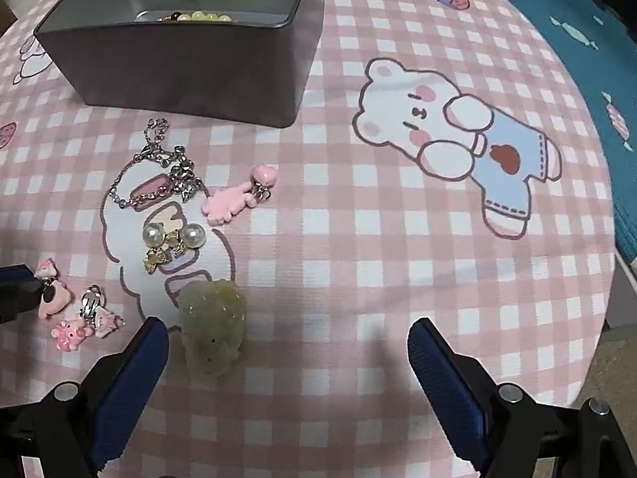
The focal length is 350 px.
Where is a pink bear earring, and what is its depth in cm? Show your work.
Position in the image: (226, 202)
Edges: (207, 217), (277, 172)
Apparent size = √((277 − 207)² + (217 − 172)²) = 83 px
Real size ≈ 3.9 cm
Distance from the camera = focal length × real size / apparent size = 350 × 3.9 / 83 = 16.4 cm
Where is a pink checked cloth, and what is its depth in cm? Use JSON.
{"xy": [442, 136], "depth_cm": 17.4}
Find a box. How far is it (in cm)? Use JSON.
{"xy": [111, 39], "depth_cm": 12.9}
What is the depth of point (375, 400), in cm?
13.5
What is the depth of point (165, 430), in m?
0.133
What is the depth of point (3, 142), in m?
0.189
